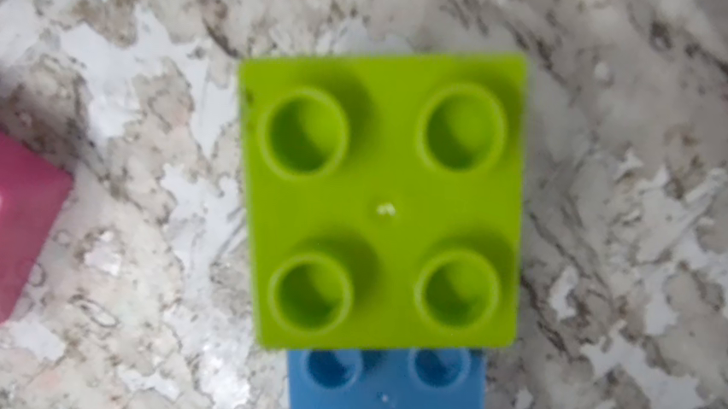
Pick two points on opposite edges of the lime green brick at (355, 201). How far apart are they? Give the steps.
Real size ≈ 3.4 cm
Opposite edges: (247, 203), (520, 200)
Size in pixels = √((520 - 247)² + (203 - 200)²) = 273 px
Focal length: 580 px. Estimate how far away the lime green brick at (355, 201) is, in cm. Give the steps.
Depth = focal length · real size / size in pixels = 580 · 3.4 / 273 = 7.2 cm
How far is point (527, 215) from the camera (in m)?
0.10
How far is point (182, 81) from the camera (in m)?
0.10
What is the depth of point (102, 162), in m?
0.10
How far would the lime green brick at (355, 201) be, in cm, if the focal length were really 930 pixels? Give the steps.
Depth = focal length · real size / size in pixels = 930 · 3.4 / 273 = 11.6 cm
